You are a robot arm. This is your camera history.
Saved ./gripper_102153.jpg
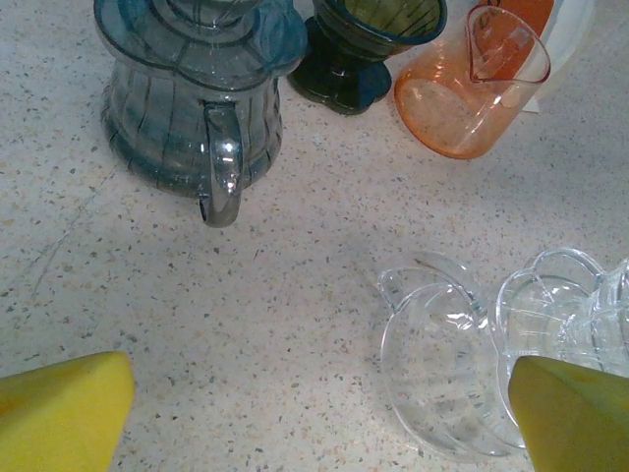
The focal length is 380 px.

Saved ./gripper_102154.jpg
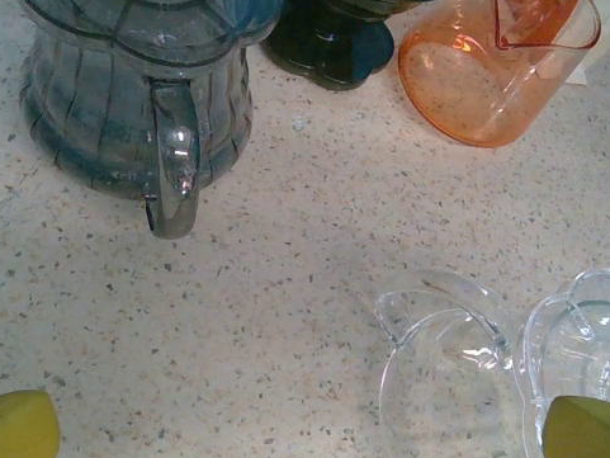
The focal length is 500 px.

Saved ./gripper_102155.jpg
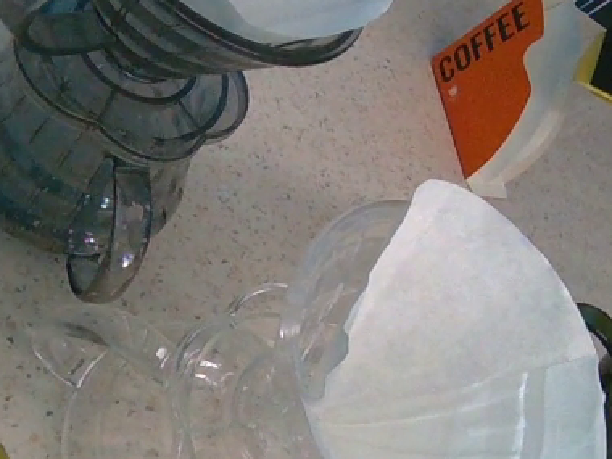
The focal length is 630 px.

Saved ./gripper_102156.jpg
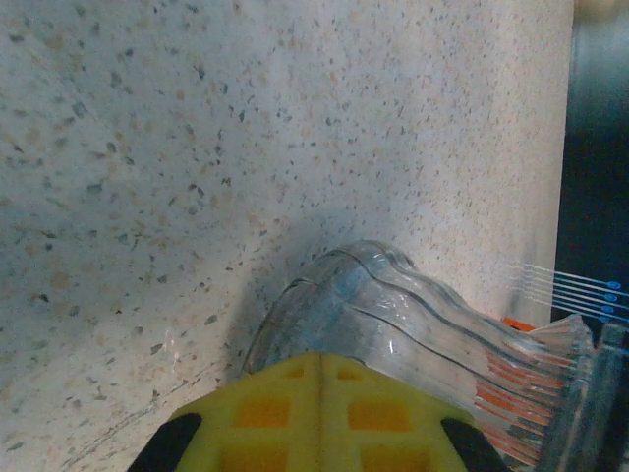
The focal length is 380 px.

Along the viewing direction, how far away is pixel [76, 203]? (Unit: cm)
About 8.6 centimetres.
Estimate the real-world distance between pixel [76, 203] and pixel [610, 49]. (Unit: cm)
About 50.0 centimetres.
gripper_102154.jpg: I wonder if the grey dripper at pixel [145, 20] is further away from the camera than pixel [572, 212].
No.
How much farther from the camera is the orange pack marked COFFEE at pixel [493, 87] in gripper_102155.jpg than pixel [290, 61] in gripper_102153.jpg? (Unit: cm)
31.3 centimetres.
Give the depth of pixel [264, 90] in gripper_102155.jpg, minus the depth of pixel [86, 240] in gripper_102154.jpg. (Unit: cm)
19.2 centimetres.
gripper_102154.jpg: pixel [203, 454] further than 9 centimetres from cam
Yes.
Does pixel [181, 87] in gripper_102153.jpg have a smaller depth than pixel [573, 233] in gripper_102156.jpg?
Yes.
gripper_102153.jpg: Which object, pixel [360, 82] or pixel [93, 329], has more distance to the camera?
Pixel [360, 82].
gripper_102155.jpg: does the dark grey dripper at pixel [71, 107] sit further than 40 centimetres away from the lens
No.
